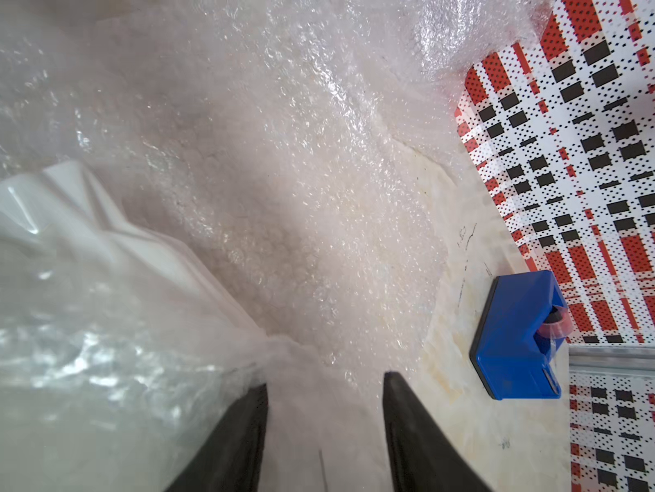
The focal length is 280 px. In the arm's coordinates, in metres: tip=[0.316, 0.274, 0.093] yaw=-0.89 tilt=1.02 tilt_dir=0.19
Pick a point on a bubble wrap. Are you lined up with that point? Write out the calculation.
Bubble wrap: at (308, 192)
Going straight down, the gripper lands at: (235, 384)
Error right in the picture ≈ 0.039 m
Error up in the picture ≈ 0.127 m
Picture right, in the arm's axes = (cos(yaw), sin(yaw)) = (cos(-0.89), sin(-0.89)) = (0.629, -0.777)
Picture up, in the arm's axes = (-sin(yaw), cos(yaw)) = (0.777, 0.629)
Move = error right · picture right + error up · picture up = 0.039 · (0.629, -0.777) + 0.127 · (0.777, 0.629) = (0.123, 0.050) m
Target = tip + move = (0.316, 0.274) + (0.123, 0.050) = (0.439, 0.324) m
Distance to move = √(0.123² + 0.050²) = 0.133 m
Lined up (within 0.02 m)? 0.133 ≥ 0.02, so no
